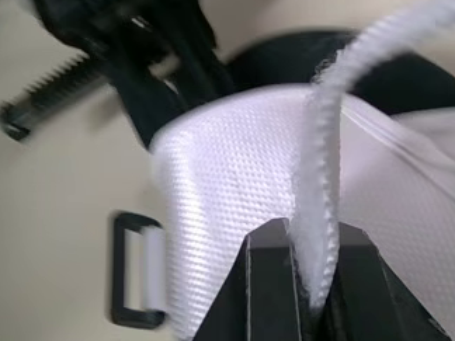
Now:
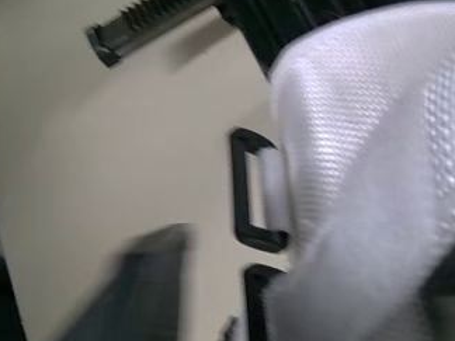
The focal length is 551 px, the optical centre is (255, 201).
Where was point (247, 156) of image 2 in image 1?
[130, 237]
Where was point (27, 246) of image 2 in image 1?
out of view
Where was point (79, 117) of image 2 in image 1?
[11, 179]
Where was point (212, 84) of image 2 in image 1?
[130, 148]
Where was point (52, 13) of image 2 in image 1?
out of view
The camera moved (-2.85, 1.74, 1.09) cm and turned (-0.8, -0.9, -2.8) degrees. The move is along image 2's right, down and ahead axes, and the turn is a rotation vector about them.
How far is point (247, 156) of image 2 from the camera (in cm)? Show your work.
In image 1: (130, 237)
Lens distortion: small
Without the rotation = (130, 237) rotated by (0.8, 0.9, 2.8) degrees = (138, 223)
Disparity in x = 138 - 247 = -109 px
Pixels from centre = 138 - 255 = -117 px
Depth = (focal length · move right - pixels from centre · move ahead) / disparity = (551 · (-2.85) - (-117) · 1.09) / (-109) = (-1570.35 - (-127.53)) / (-109) = -1442.82 / (-109) = 13.2 cm
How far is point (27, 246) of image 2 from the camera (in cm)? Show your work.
In image 1: out of view, so can't triangulate
Depth by eye ≈ 22.0 cm
